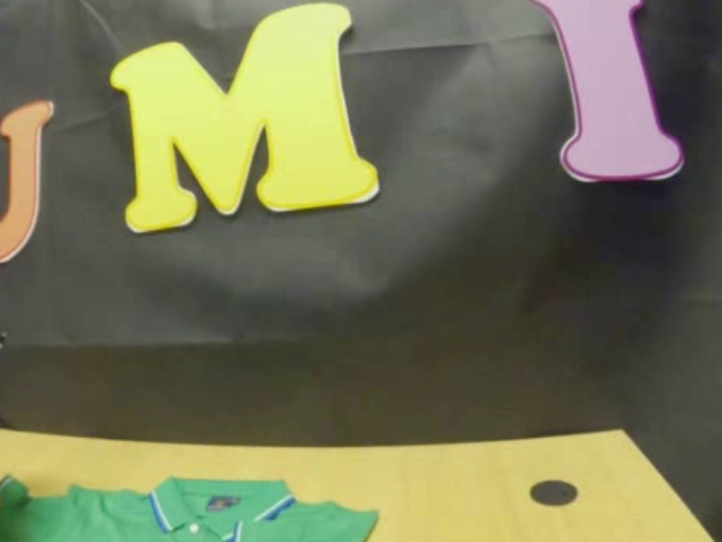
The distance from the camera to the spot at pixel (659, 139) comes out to 20 in.
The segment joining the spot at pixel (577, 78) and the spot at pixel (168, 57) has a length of 21 in.
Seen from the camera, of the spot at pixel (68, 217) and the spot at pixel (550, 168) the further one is the spot at pixel (68, 217).
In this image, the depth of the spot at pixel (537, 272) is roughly 22 in.
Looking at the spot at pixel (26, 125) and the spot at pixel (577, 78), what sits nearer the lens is the spot at pixel (577, 78).
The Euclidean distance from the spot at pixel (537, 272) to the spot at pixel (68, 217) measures 25 in.
